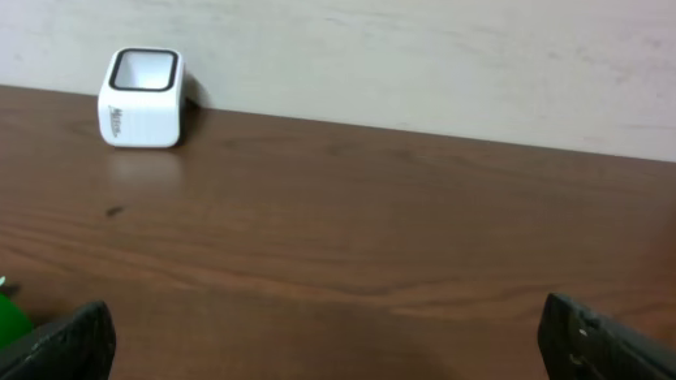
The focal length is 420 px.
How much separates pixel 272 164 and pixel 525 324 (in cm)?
29.9

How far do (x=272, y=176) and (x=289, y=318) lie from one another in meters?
0.196

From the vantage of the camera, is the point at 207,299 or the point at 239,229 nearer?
the point at 207,299

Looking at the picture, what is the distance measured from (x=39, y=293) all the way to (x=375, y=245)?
26.6cm

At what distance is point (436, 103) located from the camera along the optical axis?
596mm

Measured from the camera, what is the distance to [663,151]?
2.049 ft

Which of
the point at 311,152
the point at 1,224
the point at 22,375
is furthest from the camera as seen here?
the point at 311,152

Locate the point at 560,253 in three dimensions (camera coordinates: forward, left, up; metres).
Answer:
(0.412, -0.211, -0.060)

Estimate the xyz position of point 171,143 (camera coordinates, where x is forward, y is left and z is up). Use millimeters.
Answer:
(482, 194, 54)

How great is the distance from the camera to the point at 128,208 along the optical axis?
385mm

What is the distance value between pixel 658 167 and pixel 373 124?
409 millimetres

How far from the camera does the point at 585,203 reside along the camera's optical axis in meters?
0.500

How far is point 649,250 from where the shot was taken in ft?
1.429

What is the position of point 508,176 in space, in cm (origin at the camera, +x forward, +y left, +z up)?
(53.3, -21.1, 1.7)

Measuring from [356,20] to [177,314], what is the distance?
41.4 centimetres

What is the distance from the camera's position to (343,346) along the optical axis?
0.952ft

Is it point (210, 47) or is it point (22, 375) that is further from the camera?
point (210, 47)

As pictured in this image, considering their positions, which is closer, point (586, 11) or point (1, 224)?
point (1, 224)

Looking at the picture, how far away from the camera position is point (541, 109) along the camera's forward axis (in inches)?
23.49

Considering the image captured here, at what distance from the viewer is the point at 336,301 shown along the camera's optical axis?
32.3 centimetres

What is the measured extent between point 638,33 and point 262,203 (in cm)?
51.5

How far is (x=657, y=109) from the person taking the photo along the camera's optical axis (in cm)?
59.2

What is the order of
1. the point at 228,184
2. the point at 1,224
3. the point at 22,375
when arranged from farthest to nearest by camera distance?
1. the point at 228,184
2. the point at 1,224
3. the point at 22,375
